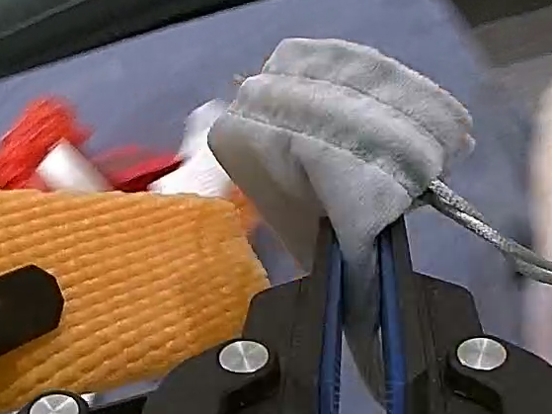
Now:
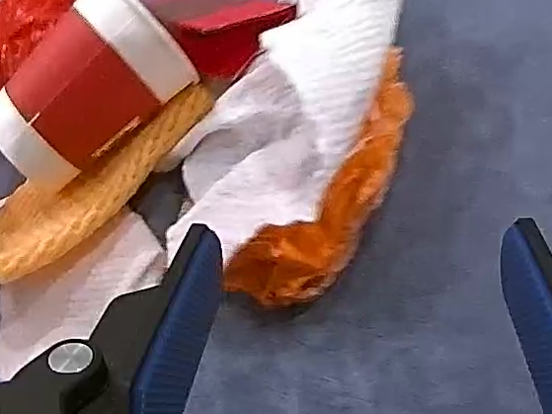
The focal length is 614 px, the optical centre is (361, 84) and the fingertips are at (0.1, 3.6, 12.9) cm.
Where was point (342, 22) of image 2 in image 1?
[201, 172]
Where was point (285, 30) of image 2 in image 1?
[173, 175]
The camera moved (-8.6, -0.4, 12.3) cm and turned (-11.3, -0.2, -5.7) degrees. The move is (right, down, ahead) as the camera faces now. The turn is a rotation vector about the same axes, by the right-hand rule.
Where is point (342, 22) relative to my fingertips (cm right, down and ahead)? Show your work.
Match in image 1: (201, 172)
Lens distortion: small
Without the rotation = (201, 172) rotated by (11.3, 0.2, 5.7) degrees = (202, 34)
Parallax in x = 202 − 342 = -140 px
Pixels from centre = 202 − 361 = -159 px
Depth = (focal length × move right − pixels from centre × move ahead) / parallax = (614 × (-8.6) − (-159) × 12.3) / (-140) = (-5280.4 − (-1955.7)) / (-140) = -3324.7 / (-140) = 23.7 cm
Right of the camera = (x − centre x) × depth / focal length = (342 − 361) × 23.7 / 614 = -0.7 cm
Down from the camera = (y − centre y) × depth / focal length = (22 − 84) × 23.7 / 614 = -2.4 cm
From the fingertips = (right, down, depth) − fingertips = (-0.7, -2.4, 23.7) − (0.1, 3.6, 12.9) = (-0.8, -6.0, 10.8) cm
Between the fingers? no
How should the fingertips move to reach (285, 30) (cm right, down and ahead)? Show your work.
Match in image 1: (173, 175)
Lens distortion: too large to triangulate
Depth ≈ 24.2 cm
Right of the camera = (x − centre x) × depth / focal length = (285 − 361) × 24.2 / 614 = -3.0 cm
Down from the camera = (y − centre y) × depth / focal length = (30 − 84) × 24.2 / 614 = -2.1 cm
From the fingertips = (right, down, depth) − fingertips = (-3.0, -2.1, 24.2) − (0.1, 3.6, 12.9) = (-3.1, -5.7, 11.3) cm
Between the fingers? no
